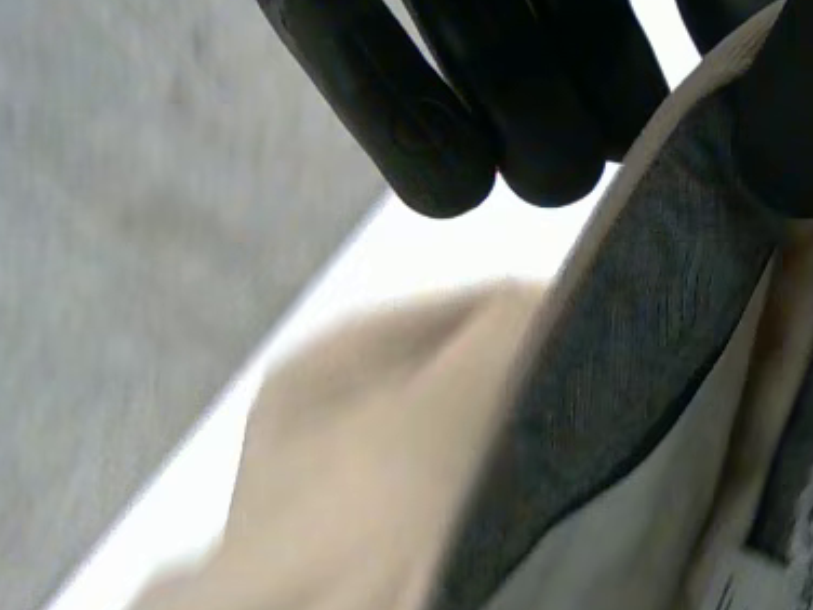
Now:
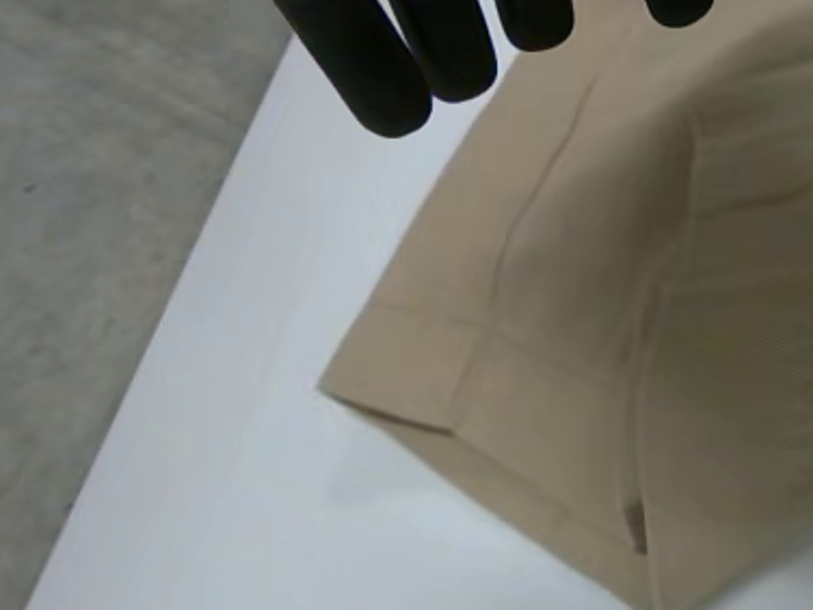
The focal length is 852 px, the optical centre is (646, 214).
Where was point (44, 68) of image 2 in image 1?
[100, 270]
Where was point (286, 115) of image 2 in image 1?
[292, 349]
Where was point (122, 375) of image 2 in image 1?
[68, 566]
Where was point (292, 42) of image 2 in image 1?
[325, 275]
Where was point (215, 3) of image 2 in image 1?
[266, 232]
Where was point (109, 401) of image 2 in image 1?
[46, 590]
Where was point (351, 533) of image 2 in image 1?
out of view
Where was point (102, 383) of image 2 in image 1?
[46, 572]
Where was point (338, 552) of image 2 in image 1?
out of view
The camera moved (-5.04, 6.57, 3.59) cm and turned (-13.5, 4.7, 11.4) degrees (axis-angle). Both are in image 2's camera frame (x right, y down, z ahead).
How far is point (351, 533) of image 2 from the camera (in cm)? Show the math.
In image 1: out of view, so can't triangulate
Depth ≈ 27.8 cm
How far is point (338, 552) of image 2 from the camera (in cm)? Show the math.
In image 1: out of view, so can't triangulate
Depth ≈ 27.8 cm
